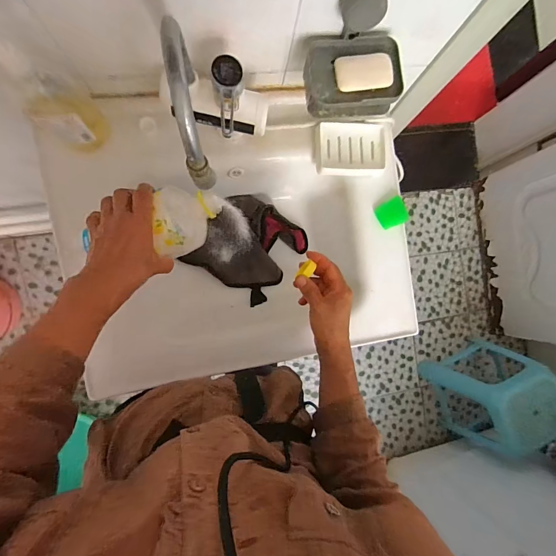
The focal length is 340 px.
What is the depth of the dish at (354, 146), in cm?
61.6
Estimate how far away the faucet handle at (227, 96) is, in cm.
44.7
